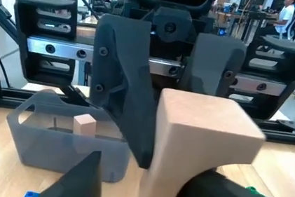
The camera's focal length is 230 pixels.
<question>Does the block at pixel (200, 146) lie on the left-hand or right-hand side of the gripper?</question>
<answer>right</answer>
